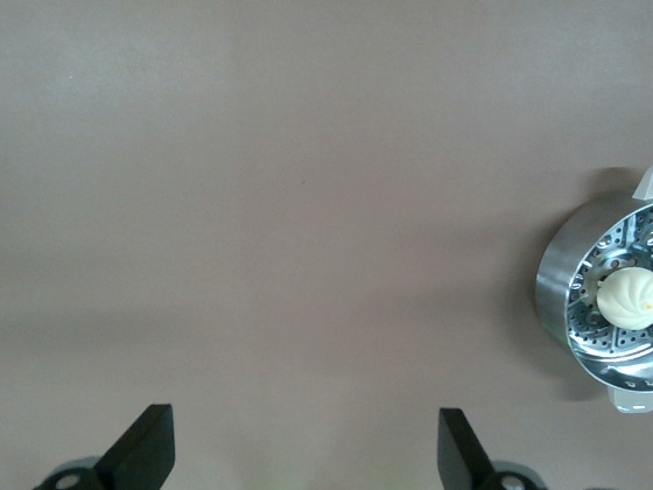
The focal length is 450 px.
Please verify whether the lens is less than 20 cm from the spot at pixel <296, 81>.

Nope.

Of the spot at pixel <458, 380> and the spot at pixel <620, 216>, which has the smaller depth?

The spot at pixel <620, 216>.

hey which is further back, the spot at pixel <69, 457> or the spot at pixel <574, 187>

The spot at pixel <69, 457>.

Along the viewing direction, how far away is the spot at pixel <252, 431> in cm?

Around 62.4 cm.

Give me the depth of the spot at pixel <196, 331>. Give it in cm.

Around 58.5 cm.

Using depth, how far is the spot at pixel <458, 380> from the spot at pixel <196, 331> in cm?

Around 35.7 cm.

